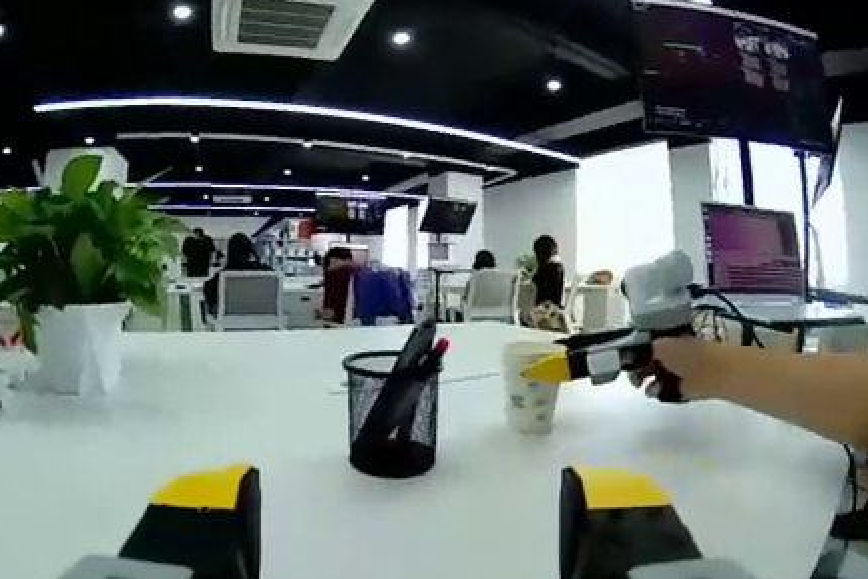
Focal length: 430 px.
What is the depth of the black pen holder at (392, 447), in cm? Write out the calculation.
Real size ≈ 7.6 cm
Edge pixels: (348, 414), (437, 414)
Size in pixels = 437 - 348 = 89 px
Distance from the camera = focal length · real size / size in pixels = 430 · 7.6 / 89 = 36.7 cm
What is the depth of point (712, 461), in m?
0.328
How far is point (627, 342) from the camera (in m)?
0.404
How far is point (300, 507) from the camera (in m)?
0.289
